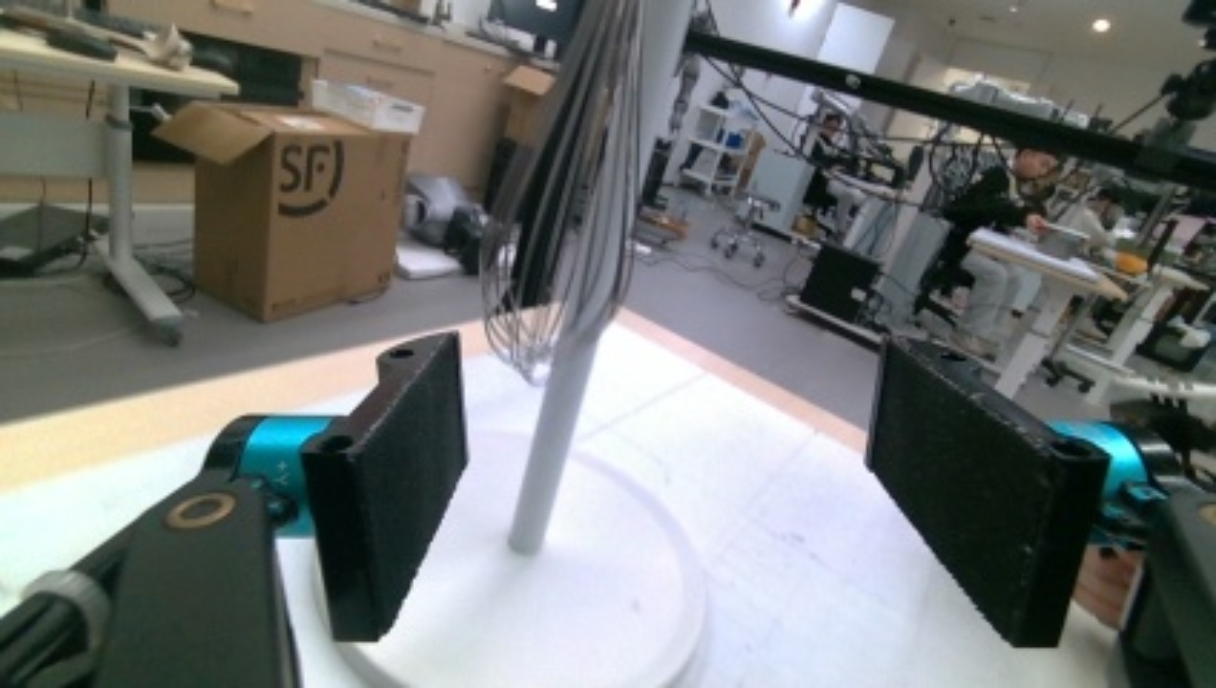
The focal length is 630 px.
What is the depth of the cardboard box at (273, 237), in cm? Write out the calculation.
Real size ≈ 56.1 cm
Opposite edges: (268, 320), (283, 111)
Size in pixels = √((283 − 268)² + (320 − 111)²) = 210 px
Depth = focal length × real size / size in pixels = 630 × 56.1 / 210 = 168.3 cm
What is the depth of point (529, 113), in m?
3.220
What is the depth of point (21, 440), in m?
0.324
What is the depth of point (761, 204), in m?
4.582
